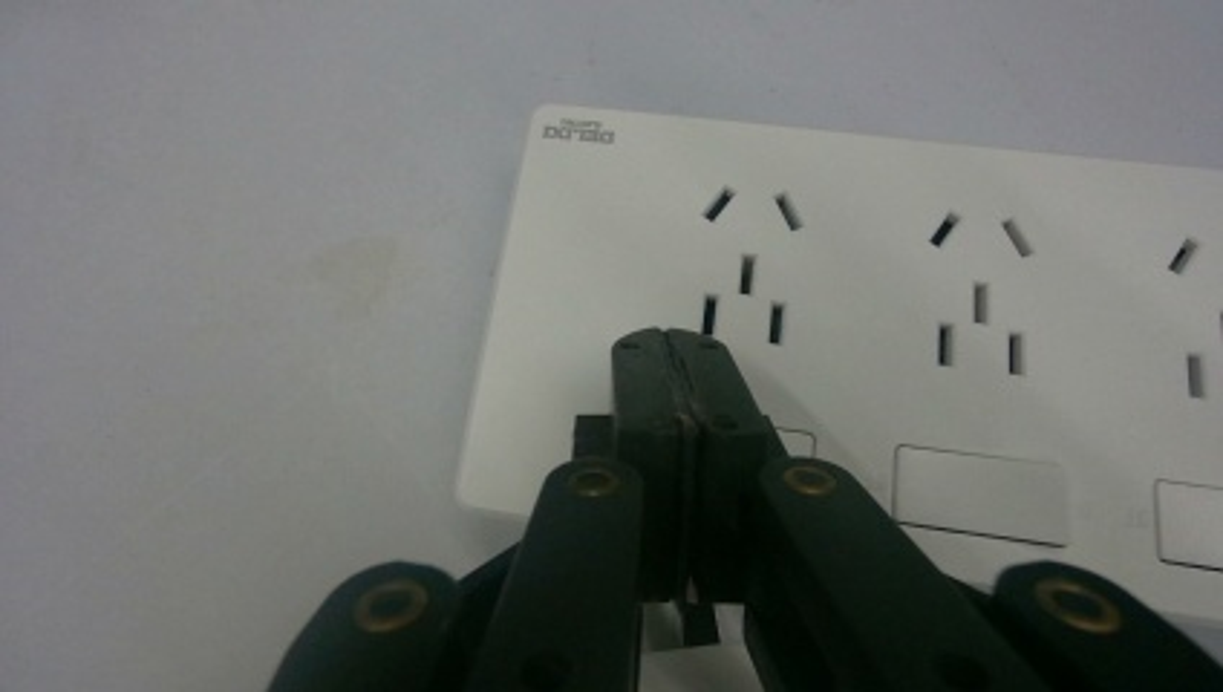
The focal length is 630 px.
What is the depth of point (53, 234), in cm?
16.2
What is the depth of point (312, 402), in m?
0.15
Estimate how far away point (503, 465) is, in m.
0.12
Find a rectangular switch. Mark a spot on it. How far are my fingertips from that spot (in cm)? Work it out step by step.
Where the fingertips would meet: pixel (660, 381), depth ≈ 11.2 cm
Rectangular switch: pixel (982, 491), depth ≈ 11.1 cm
Forward = object depth − fingertip depth = 11.1 − 11.2 = -0.1 cm
Right of the fingertips ≈ 5.7 cm
Down from the fingertips ≈ 2.0 cm
Distance = √(forward² + right² + down²) = √((-0.1)² + 5.7² + 2.0²) = 6.0 cm
